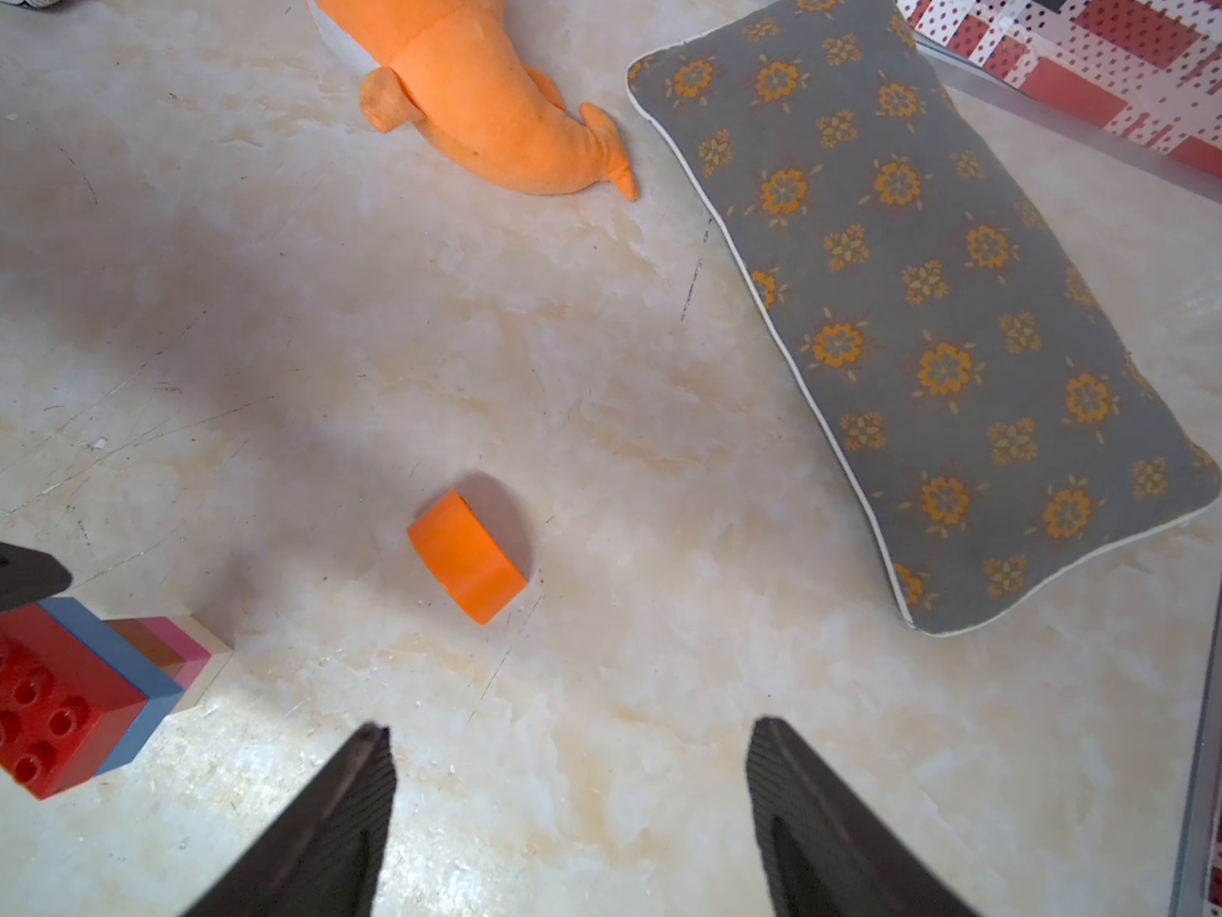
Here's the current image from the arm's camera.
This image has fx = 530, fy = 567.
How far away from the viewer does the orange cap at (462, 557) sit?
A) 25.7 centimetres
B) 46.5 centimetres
A) 25.7 centimetres
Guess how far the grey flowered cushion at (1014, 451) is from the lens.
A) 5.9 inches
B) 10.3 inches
B) 10.3 inches
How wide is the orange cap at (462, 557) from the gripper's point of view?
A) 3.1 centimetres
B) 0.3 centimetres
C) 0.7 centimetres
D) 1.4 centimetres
A) 3.1 centimetres
